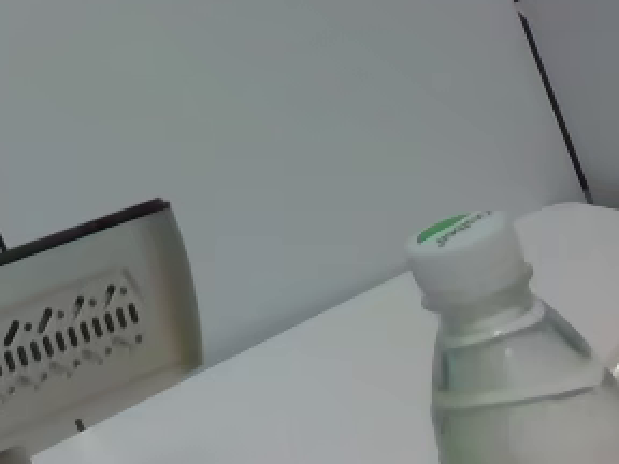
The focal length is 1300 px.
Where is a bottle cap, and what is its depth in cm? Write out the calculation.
Pixel: (469, 256)
Edges: (416, 277), (517, 239)
Apparent size = sqrt((517 - 416)^2 + (277 - 239)^2) = 108 px
Real size: about 3.0 cm
Depth = focal length * real size / apparent size = 1300 * 3.0 / 108 = 36.1 cm
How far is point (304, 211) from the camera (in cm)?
91.9
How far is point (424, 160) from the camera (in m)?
0.934
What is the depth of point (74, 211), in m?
0.885
